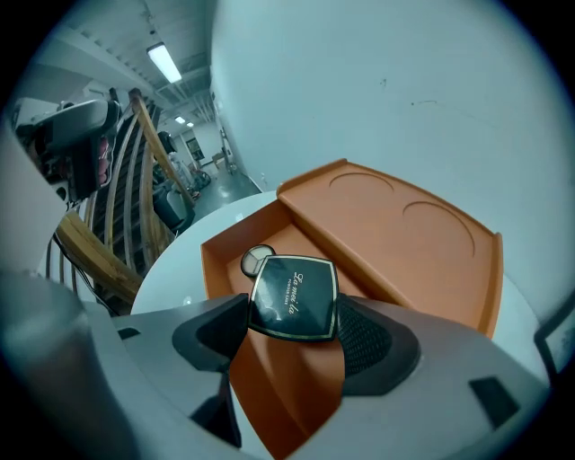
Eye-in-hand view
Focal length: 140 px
Point to the black square compact.
<294, 296>
